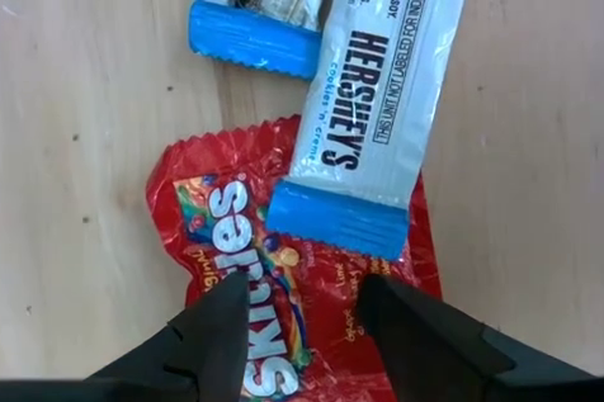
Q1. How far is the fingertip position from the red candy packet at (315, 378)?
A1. 0.023 m

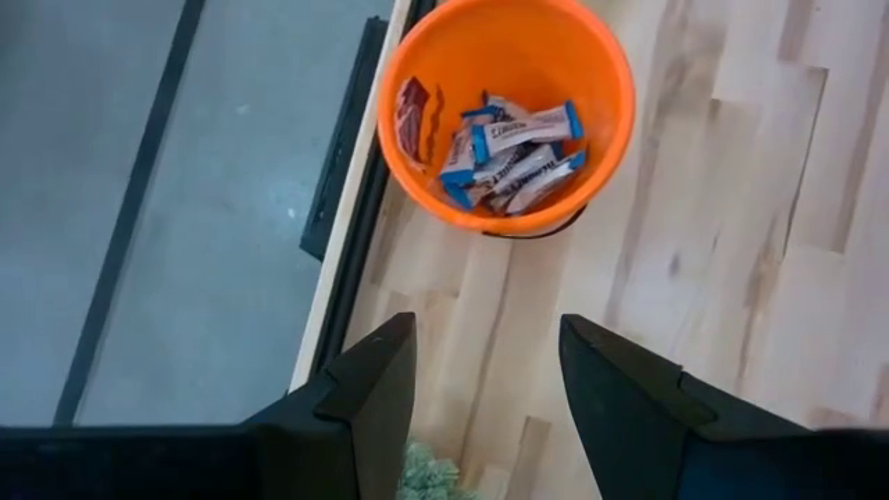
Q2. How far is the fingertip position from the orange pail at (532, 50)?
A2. 0.301 m

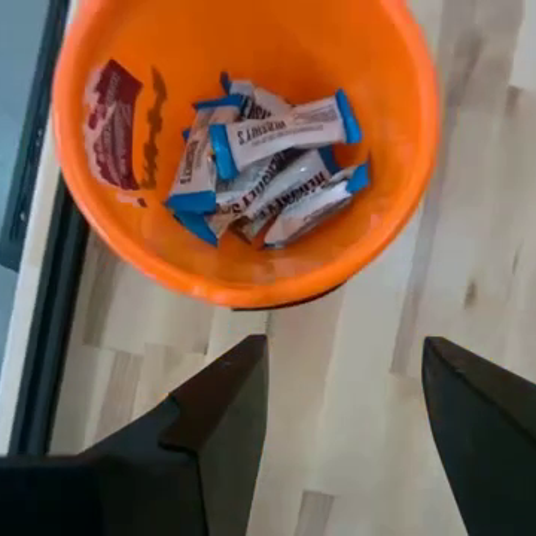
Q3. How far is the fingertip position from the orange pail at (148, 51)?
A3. 0.212 m

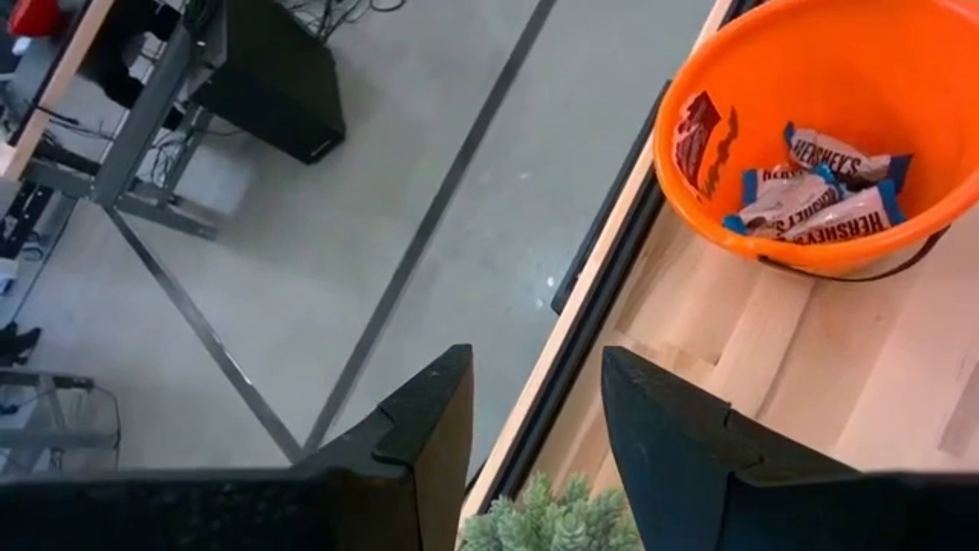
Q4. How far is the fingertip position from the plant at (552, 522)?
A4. 0.230 m

